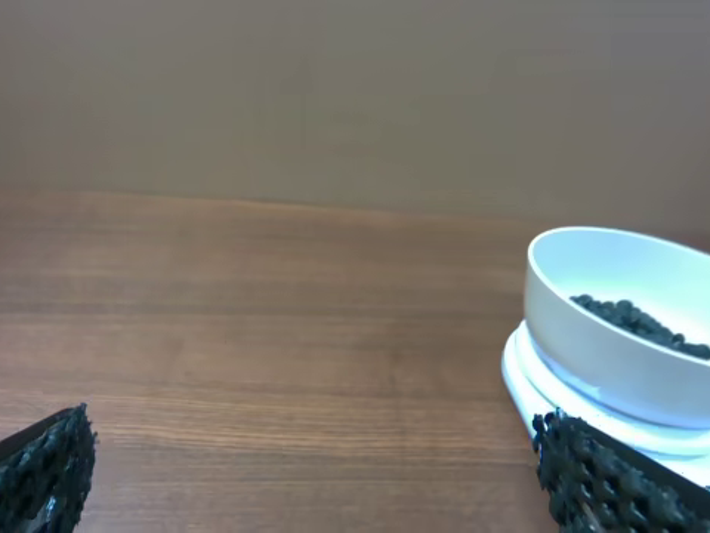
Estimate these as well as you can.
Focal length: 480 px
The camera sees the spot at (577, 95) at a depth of 580mm.
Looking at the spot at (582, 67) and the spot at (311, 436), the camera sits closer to the spot at (311, 436).
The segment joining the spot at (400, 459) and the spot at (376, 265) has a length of 239mm.
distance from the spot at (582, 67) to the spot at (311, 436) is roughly 515mm
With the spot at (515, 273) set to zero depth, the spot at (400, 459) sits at -228mm.
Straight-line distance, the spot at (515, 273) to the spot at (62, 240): 472mm.
